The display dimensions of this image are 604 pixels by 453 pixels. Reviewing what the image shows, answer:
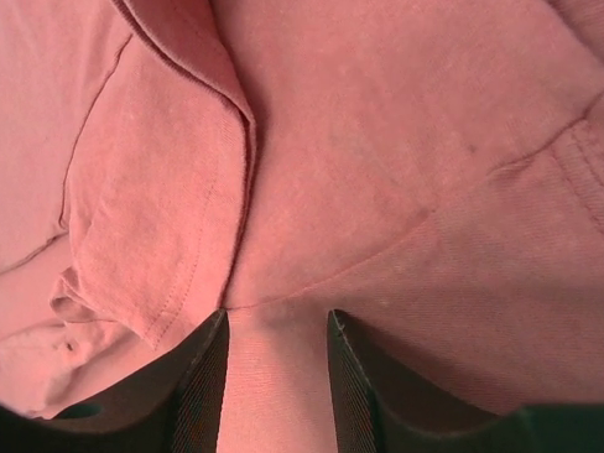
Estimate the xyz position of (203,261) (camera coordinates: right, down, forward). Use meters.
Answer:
(-0.035, 0.013, 0.171)

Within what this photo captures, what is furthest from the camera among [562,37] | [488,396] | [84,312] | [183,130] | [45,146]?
[45,146]

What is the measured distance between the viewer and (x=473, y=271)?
11.7 centimetres

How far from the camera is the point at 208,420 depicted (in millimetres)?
105

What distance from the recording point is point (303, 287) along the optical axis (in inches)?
6.05

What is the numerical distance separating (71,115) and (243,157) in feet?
0.374

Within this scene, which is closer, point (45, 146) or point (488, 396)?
point (488, 396)

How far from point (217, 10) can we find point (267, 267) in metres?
0.079

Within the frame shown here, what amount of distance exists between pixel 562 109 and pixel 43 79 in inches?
8.47

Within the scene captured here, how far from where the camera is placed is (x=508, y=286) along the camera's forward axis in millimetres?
113

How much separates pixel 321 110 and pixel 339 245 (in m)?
0.038

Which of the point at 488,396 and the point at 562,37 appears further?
the point at 488,396

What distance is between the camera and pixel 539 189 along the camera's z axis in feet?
0.350

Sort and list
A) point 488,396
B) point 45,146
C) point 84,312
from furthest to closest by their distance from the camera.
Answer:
point 45,146
point 84,312
point 488,396

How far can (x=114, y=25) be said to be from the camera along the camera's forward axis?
18.1 centimetres

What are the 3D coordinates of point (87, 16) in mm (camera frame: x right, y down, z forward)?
(-84, -81, 190)

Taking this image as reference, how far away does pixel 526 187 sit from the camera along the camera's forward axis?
10.8 centimetres

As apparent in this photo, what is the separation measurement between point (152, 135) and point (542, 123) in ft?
0.393

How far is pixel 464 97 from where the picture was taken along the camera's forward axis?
0.359ft

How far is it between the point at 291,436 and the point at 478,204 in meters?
0.114

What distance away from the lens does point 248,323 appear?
0.174 m

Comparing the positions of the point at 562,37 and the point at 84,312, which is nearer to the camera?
the point at 562,37

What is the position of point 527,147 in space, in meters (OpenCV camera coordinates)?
(0.048, -0.016, 0.106)
